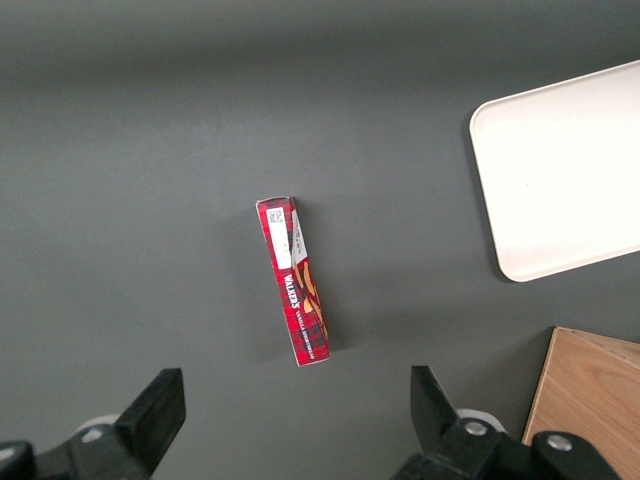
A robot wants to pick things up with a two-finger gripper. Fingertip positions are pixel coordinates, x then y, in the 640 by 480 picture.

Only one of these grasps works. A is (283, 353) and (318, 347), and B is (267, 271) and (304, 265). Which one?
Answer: B

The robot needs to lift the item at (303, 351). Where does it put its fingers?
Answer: [[272, 284], [308, 276]]

